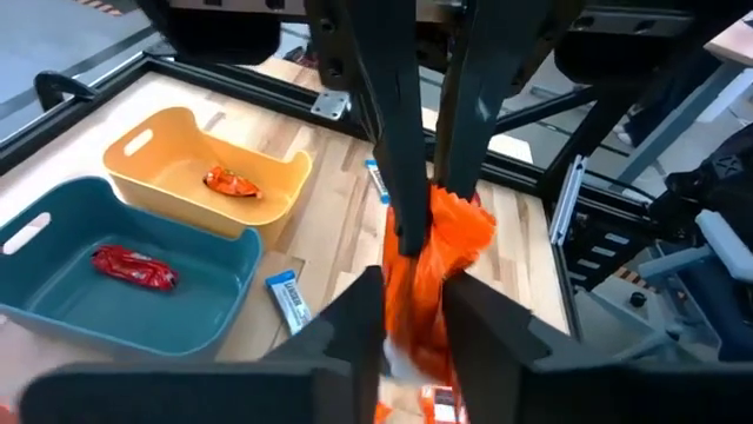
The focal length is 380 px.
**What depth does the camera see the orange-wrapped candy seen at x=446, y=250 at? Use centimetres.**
Maybe 9.9 centimetres.

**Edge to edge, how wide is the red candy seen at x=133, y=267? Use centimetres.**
Roughly 2.9 centimetres.

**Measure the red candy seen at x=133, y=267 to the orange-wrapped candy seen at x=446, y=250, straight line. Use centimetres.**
The distance is about 39.7 centimetres.

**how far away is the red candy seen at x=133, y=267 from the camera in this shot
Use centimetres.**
38.7 centimetres from the camera.

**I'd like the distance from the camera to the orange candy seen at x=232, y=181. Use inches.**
It's 19.4 inches away.

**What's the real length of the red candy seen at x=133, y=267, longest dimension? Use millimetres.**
It's about 88 millimetres long.

